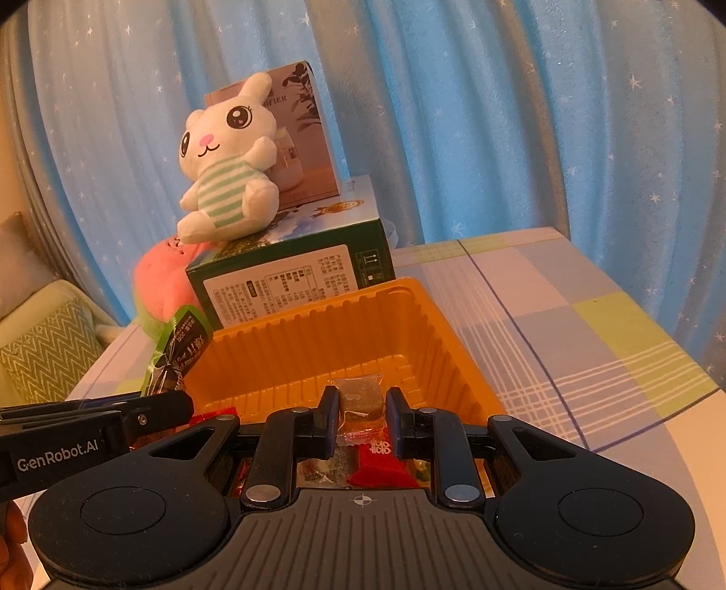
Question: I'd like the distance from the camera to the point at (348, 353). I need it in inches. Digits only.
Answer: 12.8

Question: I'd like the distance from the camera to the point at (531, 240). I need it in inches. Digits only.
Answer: 18.8

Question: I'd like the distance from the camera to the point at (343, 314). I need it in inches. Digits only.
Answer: 12.3

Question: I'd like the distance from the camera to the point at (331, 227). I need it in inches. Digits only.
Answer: 11.8

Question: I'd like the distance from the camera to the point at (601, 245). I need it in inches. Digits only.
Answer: 22.3

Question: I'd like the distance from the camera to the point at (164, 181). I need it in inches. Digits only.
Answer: 26.8

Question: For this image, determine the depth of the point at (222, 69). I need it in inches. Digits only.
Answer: 20.3

